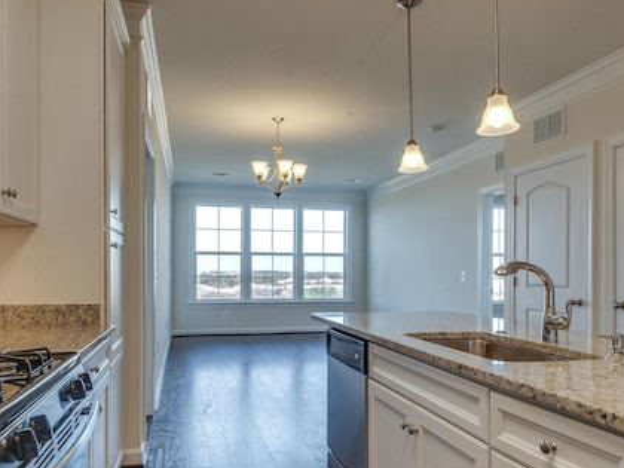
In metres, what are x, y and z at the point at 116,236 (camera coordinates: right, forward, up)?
(-0.98, 2.53, -0.02)

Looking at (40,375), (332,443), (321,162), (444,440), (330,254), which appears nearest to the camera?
(40,375)

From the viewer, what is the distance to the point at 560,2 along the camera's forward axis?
2.83 meters

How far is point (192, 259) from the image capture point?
8528mm

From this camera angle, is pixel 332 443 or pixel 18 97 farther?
pixel 332 443

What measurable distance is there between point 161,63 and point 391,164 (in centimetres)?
404

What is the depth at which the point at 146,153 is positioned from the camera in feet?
11.6

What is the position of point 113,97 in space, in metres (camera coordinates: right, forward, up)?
(-0.95, 2.47, 0.65)

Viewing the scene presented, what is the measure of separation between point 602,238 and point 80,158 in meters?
3.43

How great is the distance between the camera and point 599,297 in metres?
3.66

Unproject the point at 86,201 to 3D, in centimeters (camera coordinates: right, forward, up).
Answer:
(-99, 223, 14)

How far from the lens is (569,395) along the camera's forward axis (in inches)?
40.2

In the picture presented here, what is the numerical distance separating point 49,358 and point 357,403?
1.32 metres

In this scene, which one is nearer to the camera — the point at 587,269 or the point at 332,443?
the point at 332,443

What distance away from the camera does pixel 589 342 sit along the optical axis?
6.08ft

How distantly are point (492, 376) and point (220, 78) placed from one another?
3.21m

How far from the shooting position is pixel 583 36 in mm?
3219

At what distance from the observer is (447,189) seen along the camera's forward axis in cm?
663

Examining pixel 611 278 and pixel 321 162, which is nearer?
pixel 611 278

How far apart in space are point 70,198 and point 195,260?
643 centimetres

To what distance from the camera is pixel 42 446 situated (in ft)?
3.67

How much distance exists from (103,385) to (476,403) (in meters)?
1.50

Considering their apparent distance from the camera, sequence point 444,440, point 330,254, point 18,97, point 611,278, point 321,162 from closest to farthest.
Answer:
point 444,440
point 18,97
point 611,278
point 321,162
point 330,254
